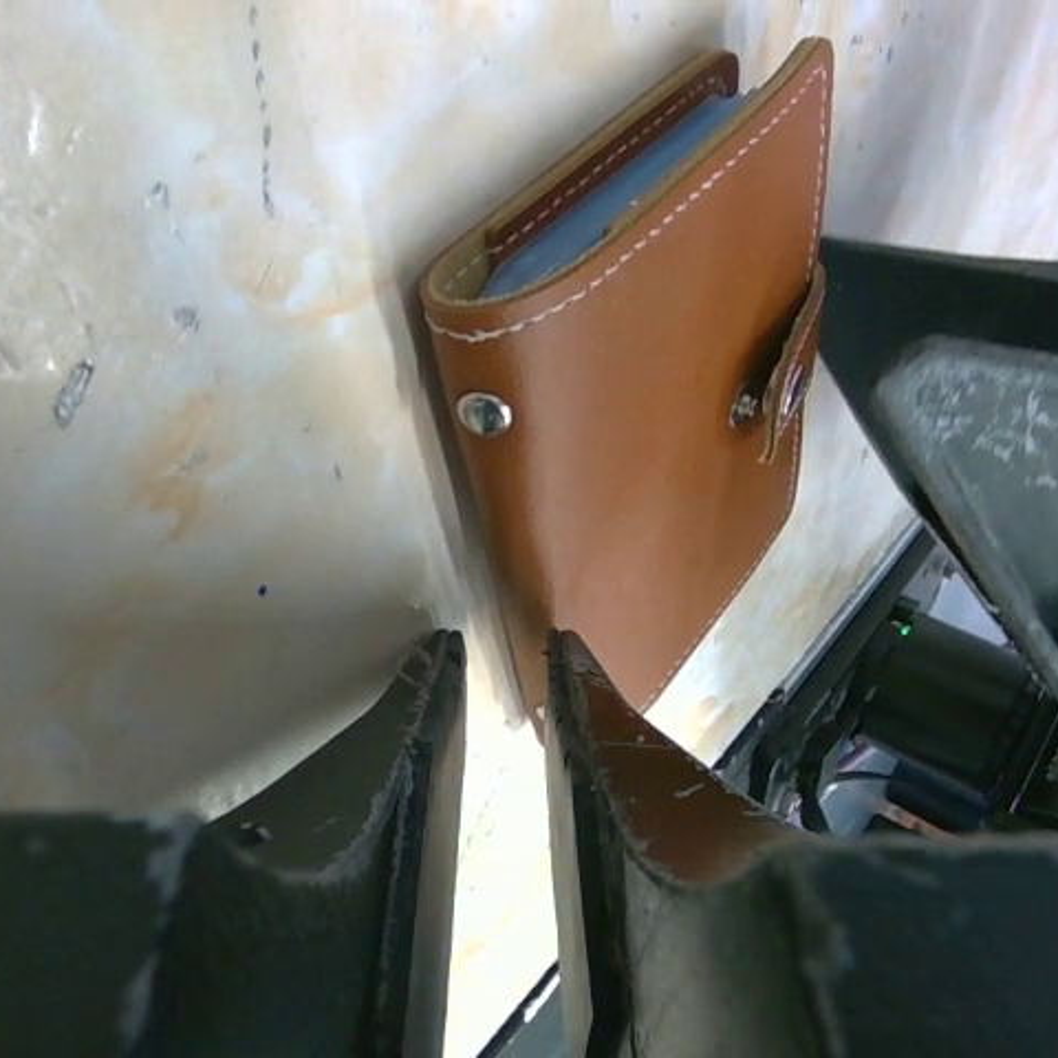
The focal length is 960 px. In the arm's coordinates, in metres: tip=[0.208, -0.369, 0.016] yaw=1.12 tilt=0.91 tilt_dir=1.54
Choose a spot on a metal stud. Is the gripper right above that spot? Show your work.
Metal stud: at (481, 406)
Where the gripper would land: (500, 652)
Error right in the picture ≈ -0.009 m
Error up in the picture ≈ 0.046 m
Picture right, in the arm's axes = (cos(yaw), sin(yaw)) = (cos(1.12), sin(1.12)) = (0.436, 0.900)
Picture up, in the arm's axes = (-sin(yaw), cos(yaw)) = (-0.900, 0.436)
Move = error right · picture right + error up · picture up = -0.009 · (0.436, 0.900) + 0.046 · (-0.900, 0.436) = (-0.045, 0.012) m
Target = tip + move = (0.208, -0.369) + (-0.045, 0.012) = (0.163, -0.357) m
Length of the move = √((-0.045)² + 0.012²) = 0.047 m
Lined up (within 0.02 m)? 0.047 ≥ 0.02, so no
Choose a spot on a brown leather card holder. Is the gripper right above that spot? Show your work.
Brown leather card holder: at (624, 298)
Where the gripper would land: (500, 652)
Error right in the picture ≈ 0.011 m
Error up in the picture ≈ 0.056 m
Picture right, in the arm's axes = (cos(yaw), sin(yaw)) = (cos(1.12), sin(1.12)) = (0.436, 0.900)
Picture up, in the arm's axes = (-sin(yaw), cos(yaw)) = (-0.900, 0.436)
Move = error right · picture right + error up · picture up = 0.011 · (0.436, 0.900) + 0.056 · (-0.900, 0.436) = (-0.046, 0.034) m
Target = tip + move = (0.208, -0.369) + (-0.046, 0.034) = (0.162, -0.335) m
Length of the move = √((-0.046)² + 0.034²) = 0.057 m
Lined up (within 0.02 m)? 0.057 ≥ 0.02, so no
